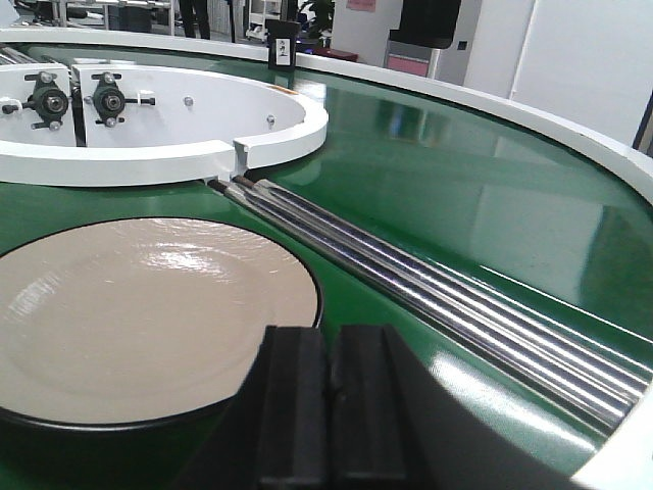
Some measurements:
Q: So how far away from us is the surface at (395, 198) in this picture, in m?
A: The surface at (395, 198) sits about 0.651 meters away.
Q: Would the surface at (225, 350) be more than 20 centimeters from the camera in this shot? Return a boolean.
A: true
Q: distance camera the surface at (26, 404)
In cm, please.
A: 23.8 centimeters or so.
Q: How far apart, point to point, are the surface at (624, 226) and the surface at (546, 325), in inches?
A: Around 12.2 inches.
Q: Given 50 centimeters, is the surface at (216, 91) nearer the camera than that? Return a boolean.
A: false
